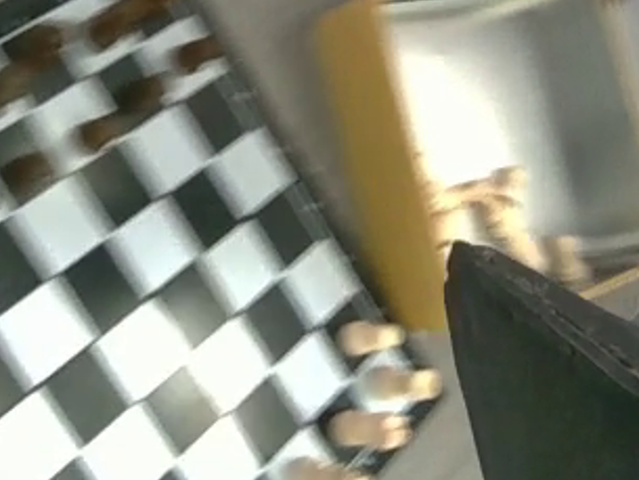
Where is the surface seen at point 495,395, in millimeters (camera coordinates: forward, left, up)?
(131, -24, -21)

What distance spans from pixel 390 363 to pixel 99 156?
18.5cm

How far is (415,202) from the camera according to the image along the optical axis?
45.2cm

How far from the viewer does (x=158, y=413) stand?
0.395 metres

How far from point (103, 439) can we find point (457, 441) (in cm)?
21.7

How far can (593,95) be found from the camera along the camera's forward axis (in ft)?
1.901

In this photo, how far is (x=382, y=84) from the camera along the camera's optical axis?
45.2 centimetres

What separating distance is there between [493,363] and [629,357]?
0.111 ft

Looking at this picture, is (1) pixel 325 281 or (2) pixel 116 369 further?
(1) pixel 325 281

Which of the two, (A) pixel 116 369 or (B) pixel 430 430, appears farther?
(B) pixel 430 430

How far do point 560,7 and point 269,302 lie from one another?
29.1 cm

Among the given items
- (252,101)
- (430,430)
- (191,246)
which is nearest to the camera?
(191,246)

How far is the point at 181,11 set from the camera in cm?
42.1

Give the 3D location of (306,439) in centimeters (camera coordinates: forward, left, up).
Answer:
(43.9, 0.7, -9.2)

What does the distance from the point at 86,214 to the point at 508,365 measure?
0.942 feet

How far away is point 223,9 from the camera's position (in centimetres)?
45.6

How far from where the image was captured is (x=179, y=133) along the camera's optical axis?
0.414 metres

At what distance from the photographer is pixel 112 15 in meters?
0.393

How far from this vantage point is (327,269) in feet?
1.499

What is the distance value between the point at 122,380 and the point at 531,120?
0.319 meters

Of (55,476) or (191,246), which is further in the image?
(191,246)

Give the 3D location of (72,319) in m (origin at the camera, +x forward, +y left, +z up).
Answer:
(0.375, 0.104, -0.033)

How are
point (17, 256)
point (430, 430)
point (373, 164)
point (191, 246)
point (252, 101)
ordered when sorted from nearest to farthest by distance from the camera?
point (17, 256) < point (191, 246) < point (252, 101) < point (373, 164) < point (430, 430)
